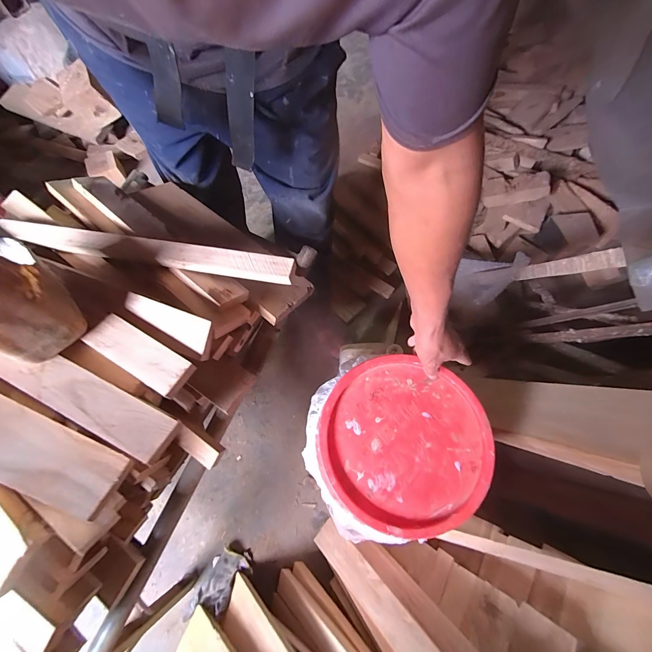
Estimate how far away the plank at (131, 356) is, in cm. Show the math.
Edge pixels: (95, 326), (184, 384)
Physical span ~ 13.8 cm
Span in pixels = sqrt((184 - 95)**2 + (384 - 326)**2) = 106 px
Focal length ~ 310 px
Distance from the camera = focal length * physical span / span in pixels = 310 * 13.8 / 106 = 40.4 cm
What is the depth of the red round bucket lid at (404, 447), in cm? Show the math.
Edge pixels: (406, 354), (406, 541)
Physical span ~ 32.6 cm
Span in pixels = 541 - 354 = 187 px
Distance from the camera = focal length * physical span / span in pixels = 310 * 32.6 / 187 = 54.0 cm
